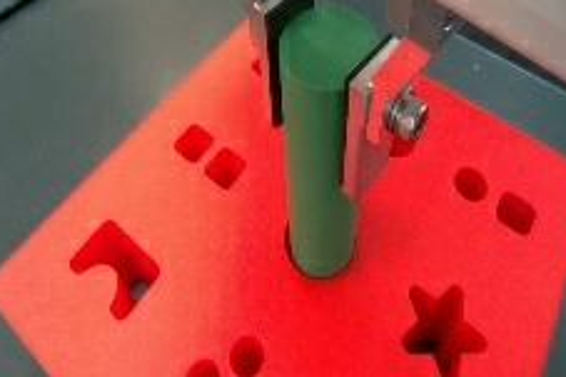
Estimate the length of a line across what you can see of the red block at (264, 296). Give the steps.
Physical size ~ 24.6 cm
Edge pixels: (36, 232), (540, 375)
Size in the image = sqrt((540 - 36)**2 + (375 - 232)**2) = 524 px
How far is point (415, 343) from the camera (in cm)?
19.9
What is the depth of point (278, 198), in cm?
20.8
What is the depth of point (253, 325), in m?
0.176
